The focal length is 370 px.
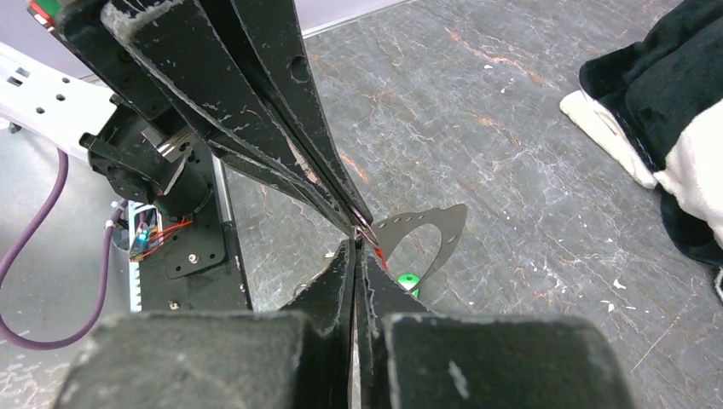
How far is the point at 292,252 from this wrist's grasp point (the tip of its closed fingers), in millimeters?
274

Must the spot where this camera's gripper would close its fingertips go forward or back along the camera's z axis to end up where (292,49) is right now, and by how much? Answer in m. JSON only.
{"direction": "back", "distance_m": 0.027}

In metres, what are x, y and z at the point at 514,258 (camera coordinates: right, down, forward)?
(0.159, 0.054, 0.377)

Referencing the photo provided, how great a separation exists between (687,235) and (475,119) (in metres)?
0.246

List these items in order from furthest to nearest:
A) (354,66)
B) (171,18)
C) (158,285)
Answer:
(354,66)
(158,285)
(171,18)

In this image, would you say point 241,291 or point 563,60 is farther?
point 563,60

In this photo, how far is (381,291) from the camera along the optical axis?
9.1 centimetres

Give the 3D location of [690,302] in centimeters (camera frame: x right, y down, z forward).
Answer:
(30.5, 8.9, 33.7)

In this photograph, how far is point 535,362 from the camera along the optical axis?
30mm

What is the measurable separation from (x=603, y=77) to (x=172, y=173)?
482 mm

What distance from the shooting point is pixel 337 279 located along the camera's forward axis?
99mm

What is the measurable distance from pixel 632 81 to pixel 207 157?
1.680 feet

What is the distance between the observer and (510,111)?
46.2cm

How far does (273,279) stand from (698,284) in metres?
0.416

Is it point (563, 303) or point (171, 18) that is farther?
point (563, 303)

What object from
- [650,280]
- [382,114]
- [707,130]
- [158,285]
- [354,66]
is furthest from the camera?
[354,66]

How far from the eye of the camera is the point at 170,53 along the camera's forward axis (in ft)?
0.318

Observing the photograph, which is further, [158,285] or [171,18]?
[158,285]

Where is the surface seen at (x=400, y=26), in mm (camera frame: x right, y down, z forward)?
(62, -274, 561)

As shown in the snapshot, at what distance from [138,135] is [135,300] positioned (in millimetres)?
191

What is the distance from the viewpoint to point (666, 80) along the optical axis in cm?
35.7

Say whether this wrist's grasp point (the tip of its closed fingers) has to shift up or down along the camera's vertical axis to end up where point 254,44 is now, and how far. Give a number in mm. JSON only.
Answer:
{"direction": "up", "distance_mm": 66}

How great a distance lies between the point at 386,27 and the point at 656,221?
0.436 m

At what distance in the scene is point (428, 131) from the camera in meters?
0.464

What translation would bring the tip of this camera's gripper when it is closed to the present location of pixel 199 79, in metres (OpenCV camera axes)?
(-0.045, -0.053, -0.043)

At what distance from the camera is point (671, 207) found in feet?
1.213

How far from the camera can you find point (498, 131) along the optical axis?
451mm
